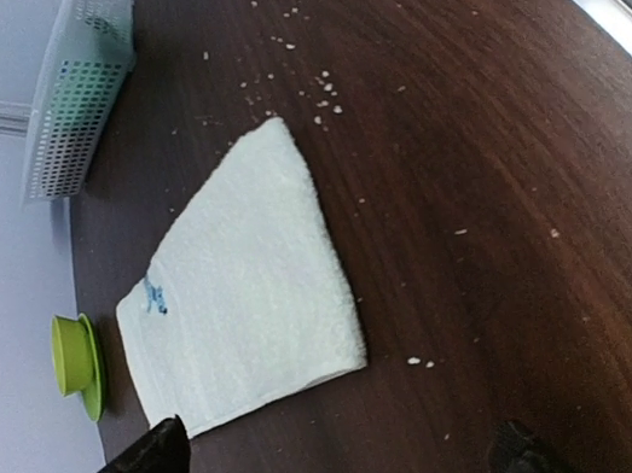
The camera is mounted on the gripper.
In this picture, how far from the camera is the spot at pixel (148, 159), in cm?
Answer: That's 36.1 cm.
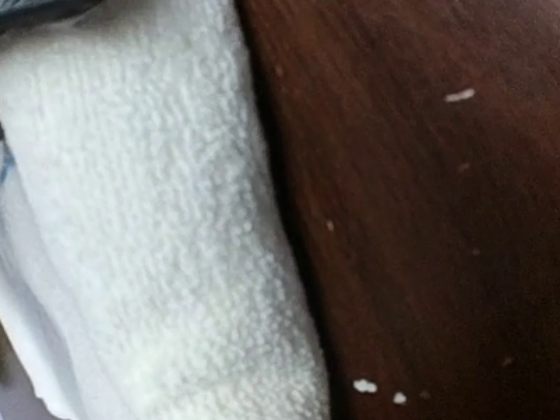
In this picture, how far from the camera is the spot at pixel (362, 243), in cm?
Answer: That's 7.5 cm.
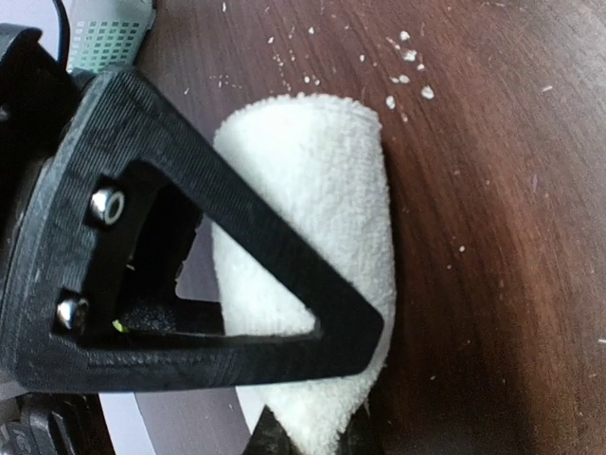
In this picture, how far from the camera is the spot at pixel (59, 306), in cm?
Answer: That's 4.4 cm.
